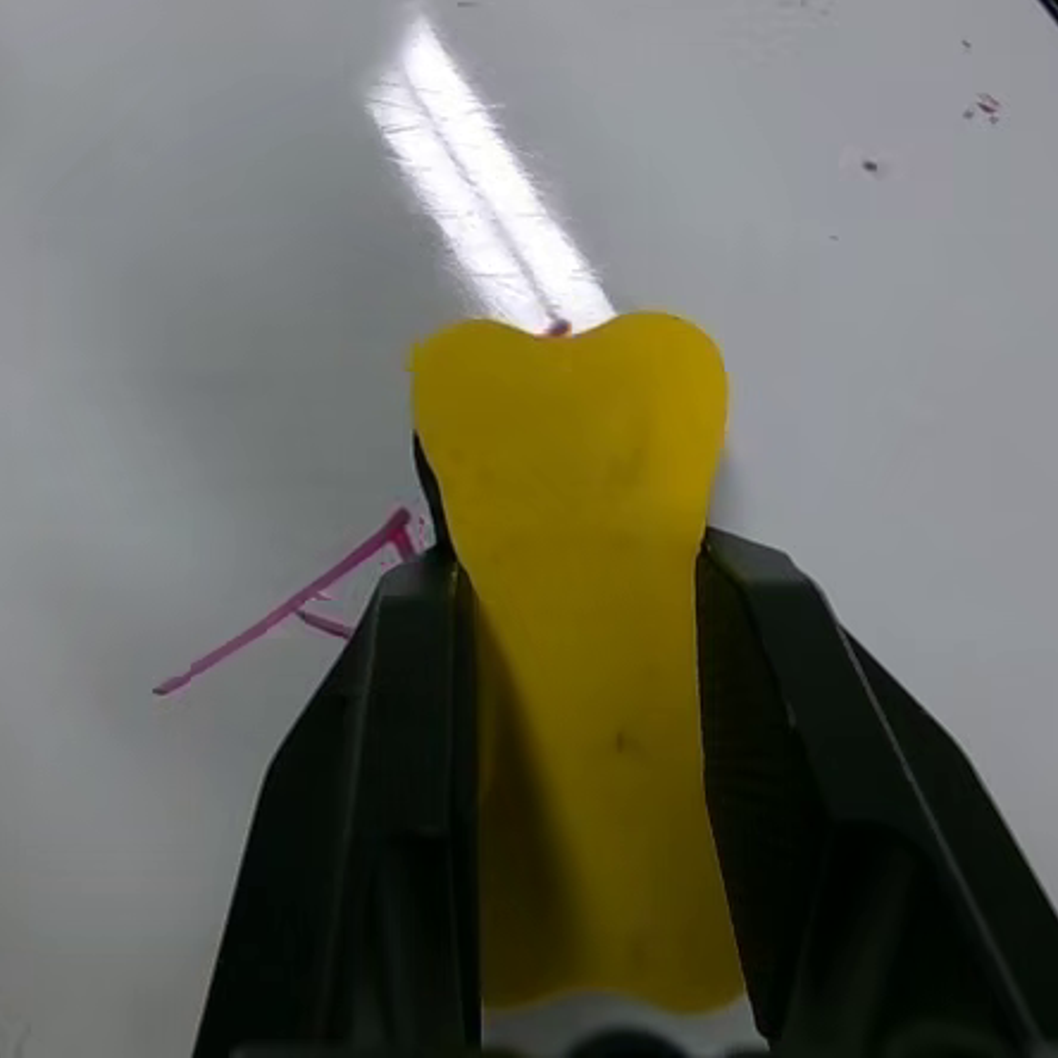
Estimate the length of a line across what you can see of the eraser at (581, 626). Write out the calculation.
True size: about 6.4 cm
Edge pixels: (566, 336), (602, 991)
Apparent size = sqrt((602 - 566)^2 + (991 - 336)^2) = 656 px
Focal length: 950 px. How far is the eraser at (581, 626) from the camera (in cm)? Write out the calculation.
Depth = focal length * true size / apparent size = 950 * 6.4 / 656 = 9.3 cm
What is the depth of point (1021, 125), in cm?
11.9
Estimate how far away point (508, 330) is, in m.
0.096
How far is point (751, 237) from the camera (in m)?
0.120
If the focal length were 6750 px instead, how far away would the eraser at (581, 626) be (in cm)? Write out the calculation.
Depth = focal length * true size / apparent size = 6750 * 6.4 / 656 = 65.9 cm
